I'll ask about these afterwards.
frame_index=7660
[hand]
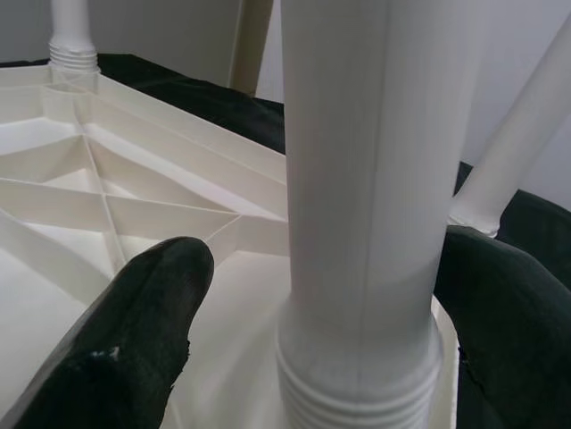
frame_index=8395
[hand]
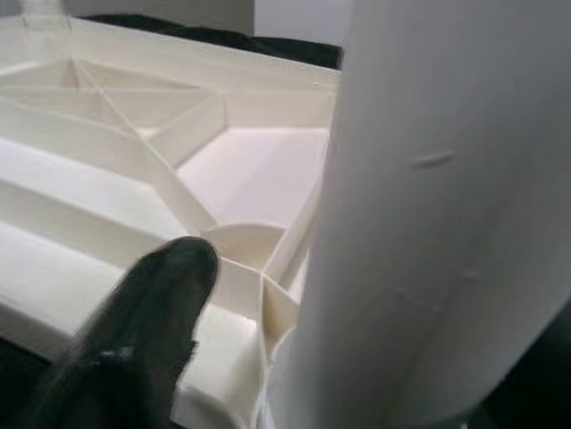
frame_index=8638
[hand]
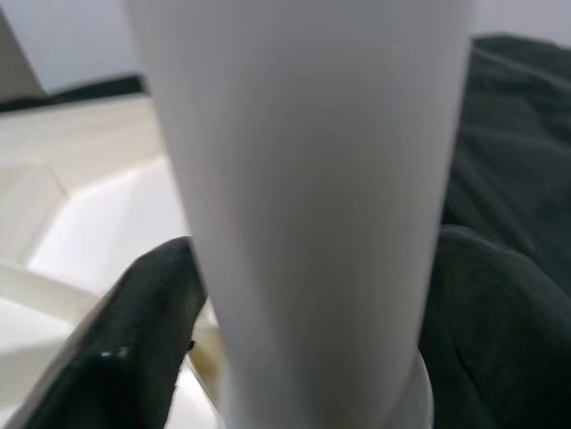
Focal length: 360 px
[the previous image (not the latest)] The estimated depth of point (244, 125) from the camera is 27.8 centimeters.
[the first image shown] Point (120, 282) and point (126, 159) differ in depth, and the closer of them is point (120, 282).
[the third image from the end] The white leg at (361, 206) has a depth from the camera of 6.3 centimeters.
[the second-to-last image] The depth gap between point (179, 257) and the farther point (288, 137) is 19.1 centimeters.
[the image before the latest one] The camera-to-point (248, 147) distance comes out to 24.9 centimeters.
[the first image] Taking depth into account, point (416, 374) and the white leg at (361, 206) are 4.3 centimeters apart.
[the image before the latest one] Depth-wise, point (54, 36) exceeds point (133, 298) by 28.6 centimeters.
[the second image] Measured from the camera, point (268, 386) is 8.1 centimeters away.
